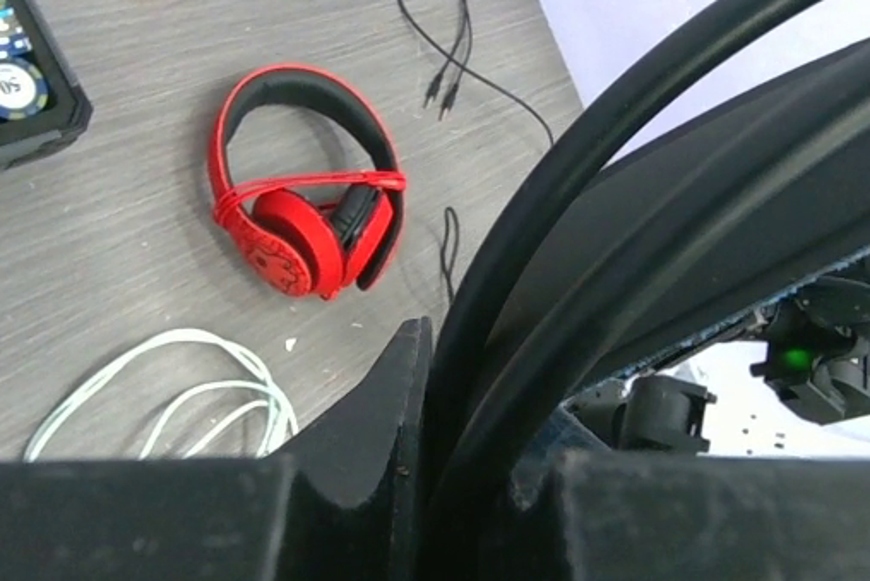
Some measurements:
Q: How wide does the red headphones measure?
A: 0.149m
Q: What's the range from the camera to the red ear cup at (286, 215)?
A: 0.512m
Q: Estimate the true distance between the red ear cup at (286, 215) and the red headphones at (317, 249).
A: 0.032m
